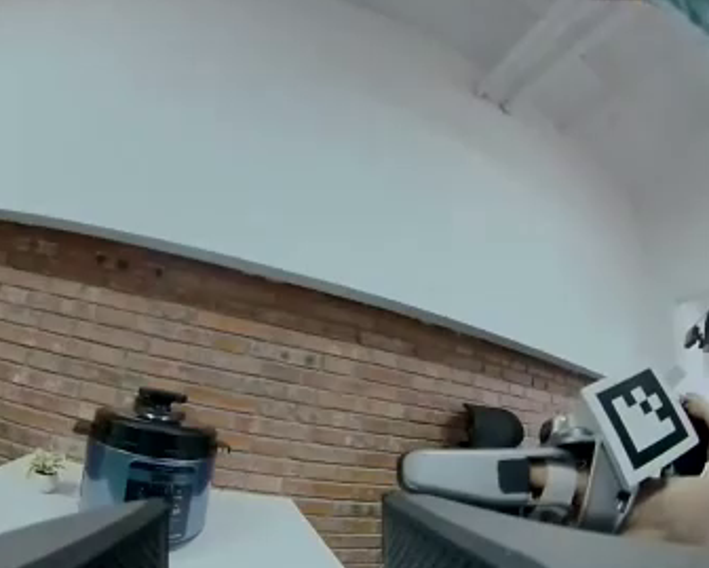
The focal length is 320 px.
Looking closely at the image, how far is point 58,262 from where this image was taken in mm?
731

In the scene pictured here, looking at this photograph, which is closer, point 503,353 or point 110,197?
point 110,197

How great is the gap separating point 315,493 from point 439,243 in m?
0.967

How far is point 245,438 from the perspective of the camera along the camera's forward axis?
83.5 centimetres

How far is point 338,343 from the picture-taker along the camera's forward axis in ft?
3.493

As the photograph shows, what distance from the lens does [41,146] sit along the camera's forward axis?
0.676 metres

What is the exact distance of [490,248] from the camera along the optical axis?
4.373 feet

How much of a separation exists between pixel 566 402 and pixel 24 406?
235.2cm

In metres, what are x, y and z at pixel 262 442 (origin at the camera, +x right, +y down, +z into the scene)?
(-0.266, 0.477, 0.854)

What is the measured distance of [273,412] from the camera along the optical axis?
897mm

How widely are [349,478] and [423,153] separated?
4.134 feet

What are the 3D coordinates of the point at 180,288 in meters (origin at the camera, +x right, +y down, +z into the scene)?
(-0.527, -0.001, 0.884)

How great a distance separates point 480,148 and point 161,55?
1401mm

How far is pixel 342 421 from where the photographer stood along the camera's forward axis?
989mm

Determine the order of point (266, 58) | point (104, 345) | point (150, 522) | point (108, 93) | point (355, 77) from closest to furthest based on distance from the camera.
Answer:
point (150, 522) → point (104, 345) → point (108, 93) → point (266, 58) → point (355, 77)

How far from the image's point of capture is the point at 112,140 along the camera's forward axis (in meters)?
0.783

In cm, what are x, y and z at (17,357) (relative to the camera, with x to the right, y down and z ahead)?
(-96.8, 17.7, 59.3)

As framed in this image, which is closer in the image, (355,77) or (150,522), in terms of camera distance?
(150,522)

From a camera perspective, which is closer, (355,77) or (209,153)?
(209,153)

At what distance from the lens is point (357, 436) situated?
0.996 meters

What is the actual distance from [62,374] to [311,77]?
137.7cm

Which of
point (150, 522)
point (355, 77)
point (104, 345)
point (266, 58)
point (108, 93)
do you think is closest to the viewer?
point (150, 522)

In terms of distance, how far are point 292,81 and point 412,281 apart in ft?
2.862
